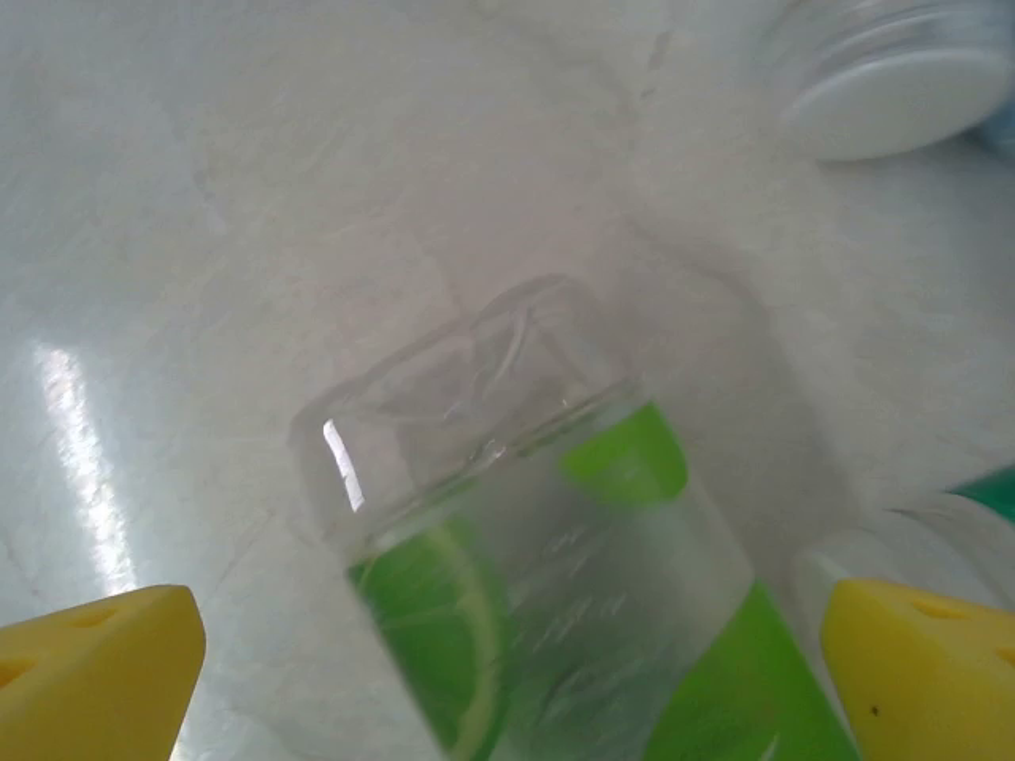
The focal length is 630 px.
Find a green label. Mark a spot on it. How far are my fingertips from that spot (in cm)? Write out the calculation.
Where the fingertips would meet: pixel (510, 617), depth ≈ 9.3 cm
Green label: pixel (631, 466), depth ≈ 8.6 cm
Ahead = object depth − fingertip depth = 8.6 − 9.3 = -0.7 cm
Right of the fingertips ≈ 1.7 cm
Down from the fingertips ≈ -2.3 cm
Distance = √(ahead² + right² + down²) = √((-0.7)² + 1.7² + (-2.3)²) = 2.9 cm
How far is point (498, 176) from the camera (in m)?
0.15
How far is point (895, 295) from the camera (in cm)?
14.4
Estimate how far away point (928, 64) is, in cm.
10.3
